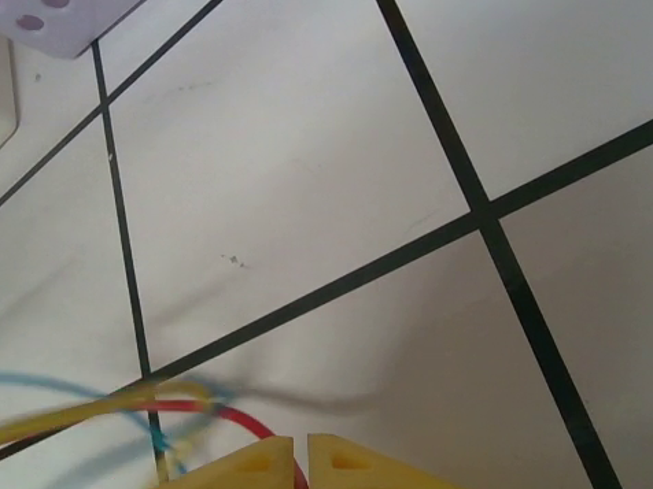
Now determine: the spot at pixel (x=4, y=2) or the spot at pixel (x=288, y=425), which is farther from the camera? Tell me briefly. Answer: It would be the spot at pixel (x=4, y=2).
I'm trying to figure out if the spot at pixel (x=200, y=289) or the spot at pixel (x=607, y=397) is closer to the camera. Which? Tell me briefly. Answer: The spot at pixel (x=607, y=397) is closer to the camera.
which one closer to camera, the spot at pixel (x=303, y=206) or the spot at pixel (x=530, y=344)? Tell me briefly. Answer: Looks like the spot at pixel (x=530, y=344).
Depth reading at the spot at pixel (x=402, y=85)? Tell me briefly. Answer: Somewhere near 122 mm.
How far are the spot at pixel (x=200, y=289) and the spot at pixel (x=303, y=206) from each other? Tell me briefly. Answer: About 37 mm.
